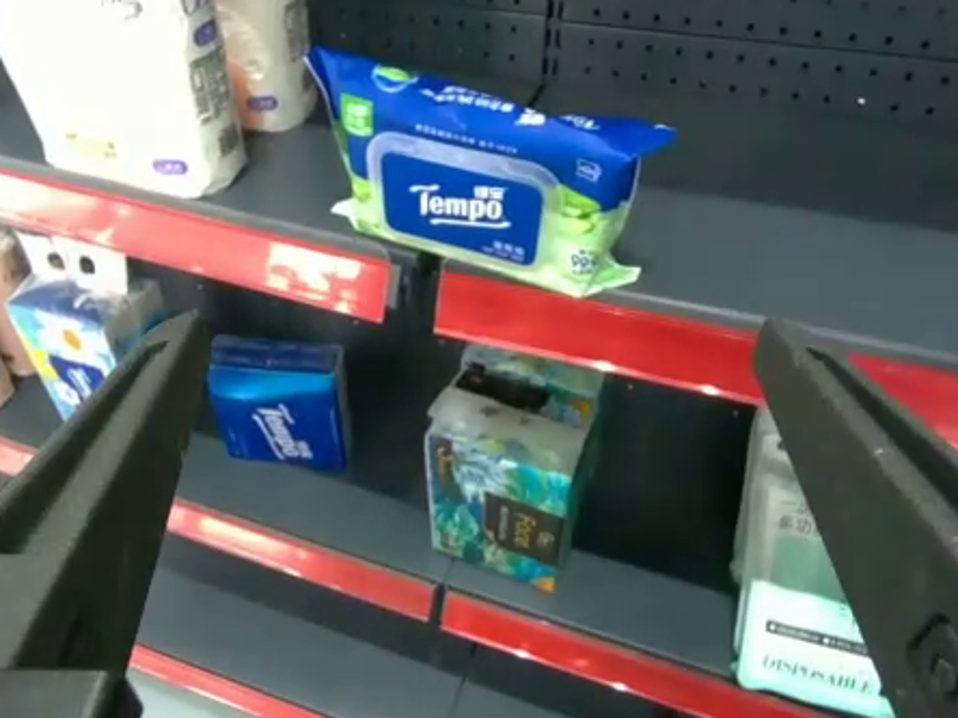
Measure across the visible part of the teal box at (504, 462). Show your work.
Real size ≈ 13.8 cm
Opposite edges: (426, 440), (577, 483)
Apparent size = √((577 - 426)² + (483 - 440)²) = 157 px
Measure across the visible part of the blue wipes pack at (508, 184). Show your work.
Real size ≈ 17.2 cm
Opposite edges: (338, 145), (629, 212)
Apparent size = √((629 - 338)² + (212 - 145)²) = 299 px
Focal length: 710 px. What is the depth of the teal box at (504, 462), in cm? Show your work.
Distance = focal length × real size / apparent size = 710 × 13.8 / 157 = 62.4 cm
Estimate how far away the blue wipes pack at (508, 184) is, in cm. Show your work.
Distance = focal length × real size / apparent size = 710 × 17.2 / 299 = 40.8 cm
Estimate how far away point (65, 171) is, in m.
0.543
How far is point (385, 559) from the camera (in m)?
0.761
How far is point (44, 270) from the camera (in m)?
0.794
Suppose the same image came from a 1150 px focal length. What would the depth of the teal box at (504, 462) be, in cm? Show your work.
Distance = focal length × real size / apparent size = 1150 × 13.8 / 157 = 101.1 cm
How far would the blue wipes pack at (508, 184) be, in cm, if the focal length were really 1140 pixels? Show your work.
Distance = focal length × real size / apparent size = 1140 × 17.2 / 299 = 65.6 cm
